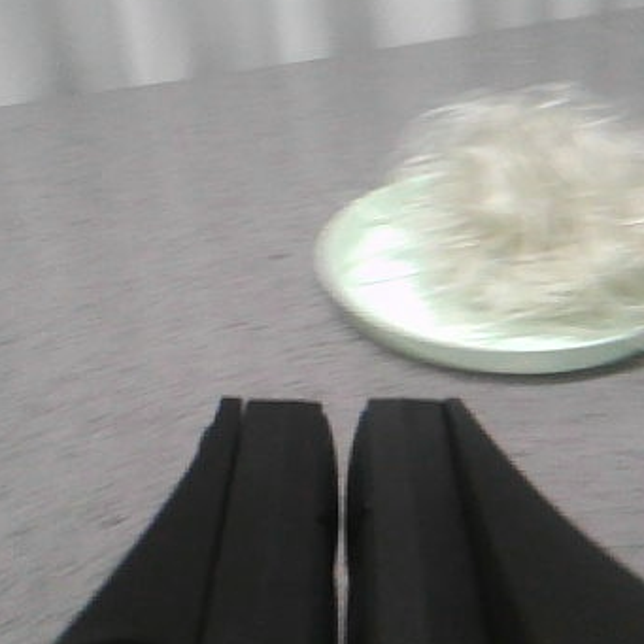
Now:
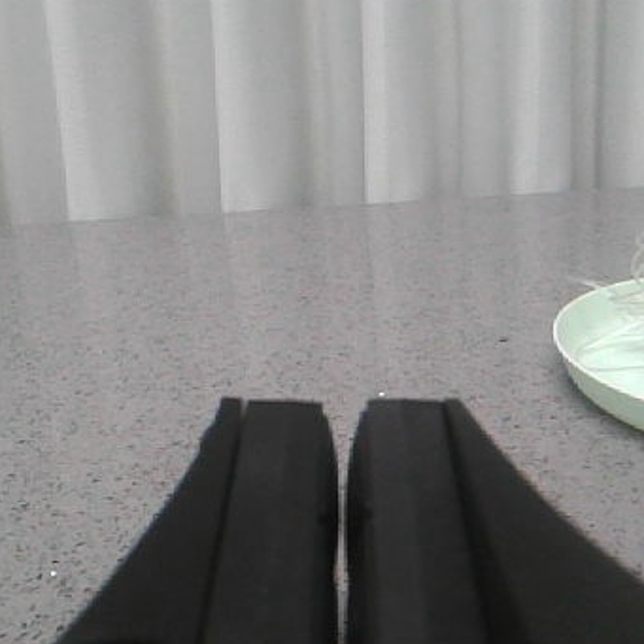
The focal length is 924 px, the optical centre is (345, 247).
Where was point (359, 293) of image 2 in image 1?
[136, 211]
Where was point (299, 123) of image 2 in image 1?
[49, 7]
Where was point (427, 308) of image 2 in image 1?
[205, 224]
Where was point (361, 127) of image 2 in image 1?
[118, 7]
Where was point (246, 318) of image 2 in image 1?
[22, 256]
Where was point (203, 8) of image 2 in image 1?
out of view
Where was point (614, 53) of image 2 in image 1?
out of view
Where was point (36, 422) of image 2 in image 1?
out of view
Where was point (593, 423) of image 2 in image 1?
[361, 347]
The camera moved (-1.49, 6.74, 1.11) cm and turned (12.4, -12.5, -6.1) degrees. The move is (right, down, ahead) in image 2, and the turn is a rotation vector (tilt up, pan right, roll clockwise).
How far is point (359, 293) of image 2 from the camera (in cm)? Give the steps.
Match in image 1: (136, 211)
Lens distortion: small
Without the rotation = (136, 211) rotated by (-12.4, 12.5, 6.1) degrees = (334, 400)
Shift in y = 400 - 293 = 107 px
Pixels from centre = 400 - 247 = 153 px
Depth = (focal length × move down - pixels from centre × move ahead) / shift = (924 × 6.74 - 153 × 1.11) / 107 = (6227.76 - 169.83) / 107 = 6057.93 / 107 = 56.6 cm
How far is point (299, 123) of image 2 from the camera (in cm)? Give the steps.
Match in image 1: (49, 7)
Lens distortion: small
Without the rotation = (49, 7) rotated by (-12.4, 12.5, 6.1) degrees = (281, 201)
Shift in y = 201 - 123 = 78 px
Pixels from centre = 201 - 247 = -46 px
Depth = (focal length × move down - pixels from centre × move ahead) / shift = (924 × 6.74 - (-46) × 1.11) / 78 = (6227.76 - (-51.06)) / 78 = 6278.82 / 78 = 80.5 cm
